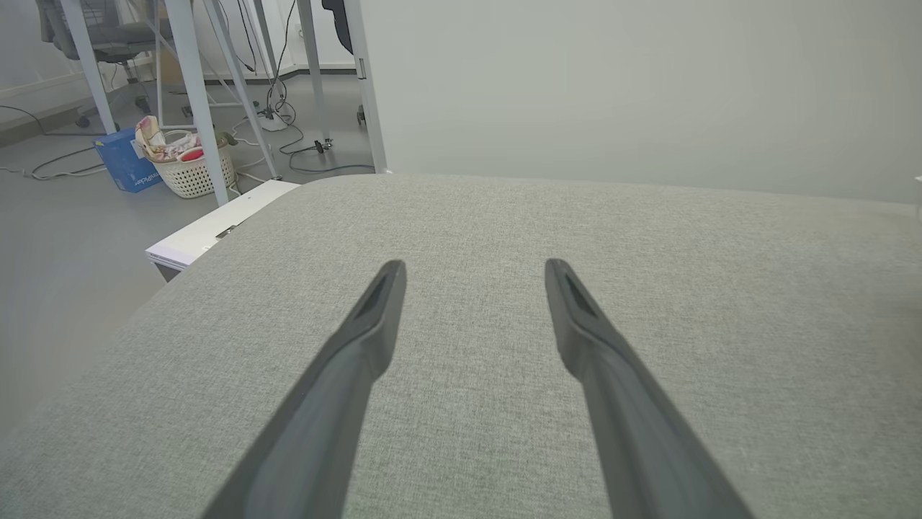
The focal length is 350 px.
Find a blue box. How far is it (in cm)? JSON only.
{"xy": [122, 158], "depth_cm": 119.9}
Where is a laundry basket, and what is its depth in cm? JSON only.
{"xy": [191, 168], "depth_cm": 116.3}
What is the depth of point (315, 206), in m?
0.393
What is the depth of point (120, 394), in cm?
21.1
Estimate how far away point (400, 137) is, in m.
0.693
